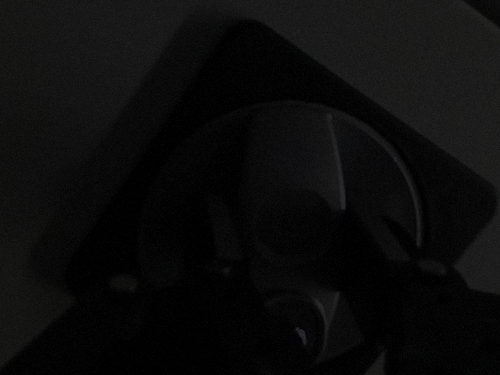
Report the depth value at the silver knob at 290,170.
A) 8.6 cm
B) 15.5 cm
B
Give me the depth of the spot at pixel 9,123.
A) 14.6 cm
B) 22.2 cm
A
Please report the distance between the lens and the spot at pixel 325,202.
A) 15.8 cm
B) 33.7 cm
A
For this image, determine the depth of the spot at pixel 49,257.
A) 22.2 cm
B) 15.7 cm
B
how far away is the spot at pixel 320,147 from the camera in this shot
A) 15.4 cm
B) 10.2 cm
A
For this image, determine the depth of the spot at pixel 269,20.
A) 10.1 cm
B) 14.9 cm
B
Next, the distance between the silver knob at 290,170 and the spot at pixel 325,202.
1.2 cm.
